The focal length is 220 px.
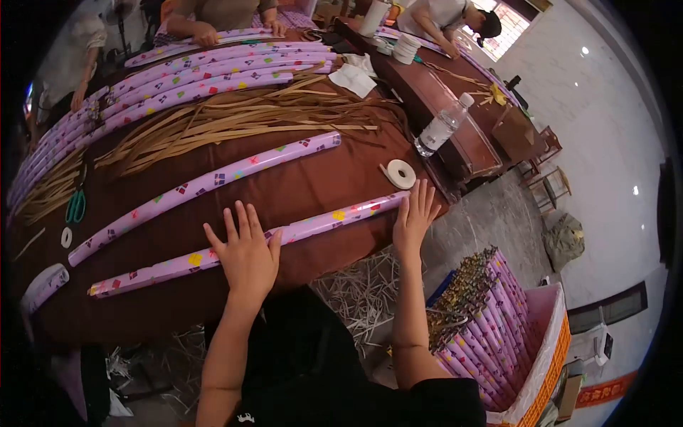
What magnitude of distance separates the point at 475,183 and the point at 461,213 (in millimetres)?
394

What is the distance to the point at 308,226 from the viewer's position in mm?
368

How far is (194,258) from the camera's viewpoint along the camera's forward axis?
0.285 metres

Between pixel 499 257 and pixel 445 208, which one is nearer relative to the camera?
pixel 445 208

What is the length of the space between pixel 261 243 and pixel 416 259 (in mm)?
282

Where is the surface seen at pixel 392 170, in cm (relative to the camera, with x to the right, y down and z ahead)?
(12.1, -10.3, 50.3)

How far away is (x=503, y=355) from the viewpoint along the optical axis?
19.07 inches

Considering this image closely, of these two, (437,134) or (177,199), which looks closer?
(177,199)

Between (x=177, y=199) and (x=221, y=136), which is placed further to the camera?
(x=221, y=136)

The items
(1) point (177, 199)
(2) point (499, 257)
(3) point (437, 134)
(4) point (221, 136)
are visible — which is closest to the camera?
(1) point (177, 199)

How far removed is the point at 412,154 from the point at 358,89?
0.911 ft

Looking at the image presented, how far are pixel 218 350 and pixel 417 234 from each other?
1.338 ft

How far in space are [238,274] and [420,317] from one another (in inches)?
13.31

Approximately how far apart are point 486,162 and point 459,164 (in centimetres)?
10.9

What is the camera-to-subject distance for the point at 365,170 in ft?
1.588

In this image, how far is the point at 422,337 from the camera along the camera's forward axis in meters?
0.357

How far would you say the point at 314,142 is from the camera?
0.439 m

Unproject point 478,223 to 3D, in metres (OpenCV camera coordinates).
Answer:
(1.226, 0.079, 1.681)

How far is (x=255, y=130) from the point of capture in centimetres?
43.3

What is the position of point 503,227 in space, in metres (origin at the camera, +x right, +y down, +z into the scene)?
(1.700, 0.137, 1.823)

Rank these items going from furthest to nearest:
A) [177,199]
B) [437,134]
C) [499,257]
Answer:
[499,257]
[437,134]
[177,199]

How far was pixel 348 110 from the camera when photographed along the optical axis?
53.5 centimetres

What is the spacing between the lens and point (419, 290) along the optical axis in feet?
1.279
